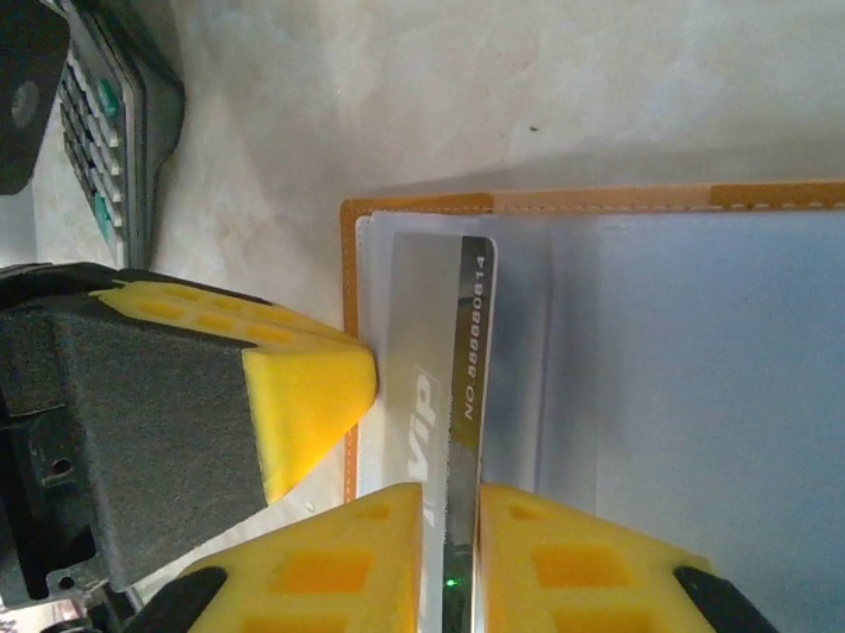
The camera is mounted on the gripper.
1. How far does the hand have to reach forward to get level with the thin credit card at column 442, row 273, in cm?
3.7 centimeters
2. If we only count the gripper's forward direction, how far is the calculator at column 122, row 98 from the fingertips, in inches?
5.8 inches
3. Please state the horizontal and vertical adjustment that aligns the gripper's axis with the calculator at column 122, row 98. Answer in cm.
left 12.1 centimeters and up 5.3 centimeters
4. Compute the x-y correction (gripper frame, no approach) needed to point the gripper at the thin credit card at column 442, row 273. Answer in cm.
left 0.2 centimeters and up 2.8 centimeters
